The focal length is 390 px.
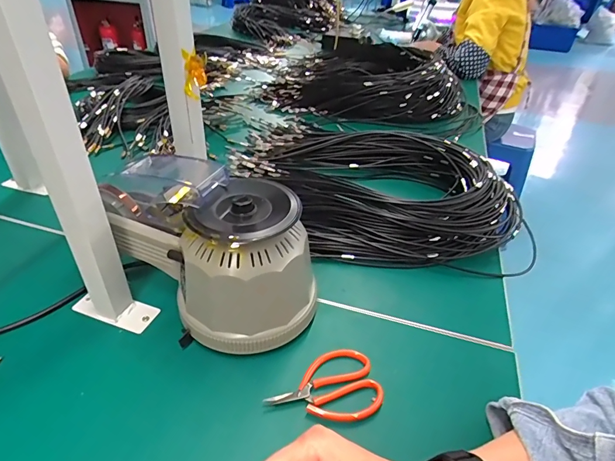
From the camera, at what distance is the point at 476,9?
4.281 feet

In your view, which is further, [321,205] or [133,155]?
[133,155]

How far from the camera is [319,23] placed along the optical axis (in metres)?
1.974

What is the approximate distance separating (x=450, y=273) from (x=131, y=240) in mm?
414

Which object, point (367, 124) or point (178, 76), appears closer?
point (178, 76)

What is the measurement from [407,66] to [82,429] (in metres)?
1.127

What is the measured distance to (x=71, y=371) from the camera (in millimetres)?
405

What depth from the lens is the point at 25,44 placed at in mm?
285

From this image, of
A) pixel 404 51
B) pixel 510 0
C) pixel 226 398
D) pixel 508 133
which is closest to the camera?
pixel 226 398

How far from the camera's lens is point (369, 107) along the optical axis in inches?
39.48

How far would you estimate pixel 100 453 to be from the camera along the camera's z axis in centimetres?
34.8

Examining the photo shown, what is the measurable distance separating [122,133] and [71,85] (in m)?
0.449

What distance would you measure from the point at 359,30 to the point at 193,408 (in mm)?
1796

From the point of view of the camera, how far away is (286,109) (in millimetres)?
1078

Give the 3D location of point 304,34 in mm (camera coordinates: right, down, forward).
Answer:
(-16, -987, 1966)

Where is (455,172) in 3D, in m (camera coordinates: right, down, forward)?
(0.269, -0.105, 0.710)

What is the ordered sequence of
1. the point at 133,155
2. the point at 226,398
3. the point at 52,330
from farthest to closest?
the point at 133,155 → the point at 52,330 → the point at 226,398

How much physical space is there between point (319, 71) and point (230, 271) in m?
1.049

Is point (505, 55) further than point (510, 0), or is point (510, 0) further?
point (505, 55)

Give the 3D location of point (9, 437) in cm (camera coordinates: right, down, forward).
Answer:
(-26.5, 18.4, 34.7)

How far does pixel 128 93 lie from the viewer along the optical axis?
93.8cm

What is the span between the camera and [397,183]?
77.8cm

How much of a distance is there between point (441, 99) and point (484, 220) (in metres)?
0.560
